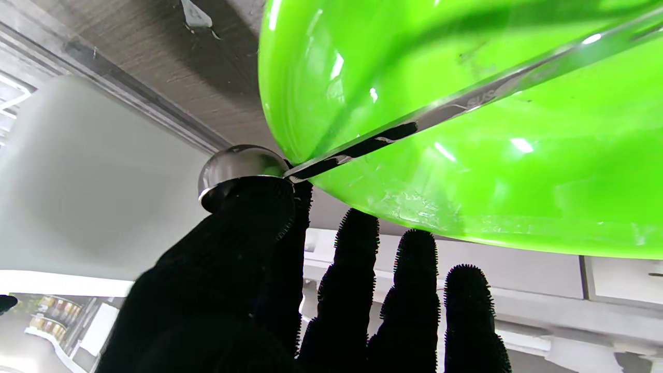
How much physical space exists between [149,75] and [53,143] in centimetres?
6.0

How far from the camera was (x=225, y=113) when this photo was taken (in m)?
0.18

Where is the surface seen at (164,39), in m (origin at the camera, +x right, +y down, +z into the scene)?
(-0.072, -0.071, 0.127)

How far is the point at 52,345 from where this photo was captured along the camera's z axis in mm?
715

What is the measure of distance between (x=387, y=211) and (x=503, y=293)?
31.2 centimetres

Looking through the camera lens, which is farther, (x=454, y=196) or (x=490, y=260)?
(x=490, y=260)

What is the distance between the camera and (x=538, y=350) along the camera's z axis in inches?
12.17

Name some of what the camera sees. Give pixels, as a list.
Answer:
- spoon (393, 135)

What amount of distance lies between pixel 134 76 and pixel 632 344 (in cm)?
49.0

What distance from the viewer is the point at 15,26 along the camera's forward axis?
0.14 metres

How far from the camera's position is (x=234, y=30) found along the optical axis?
0.12 m

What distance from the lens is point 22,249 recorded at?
10.0 cm

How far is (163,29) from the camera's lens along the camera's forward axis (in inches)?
4.78

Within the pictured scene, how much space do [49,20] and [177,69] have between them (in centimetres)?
5.6

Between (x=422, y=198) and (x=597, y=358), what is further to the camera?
(x=597, y=358)

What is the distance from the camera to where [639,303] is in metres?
0.29

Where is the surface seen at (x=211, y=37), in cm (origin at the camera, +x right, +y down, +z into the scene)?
(-4.8, -6.8, 12.1)

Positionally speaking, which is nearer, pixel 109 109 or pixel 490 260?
pixel 109 109
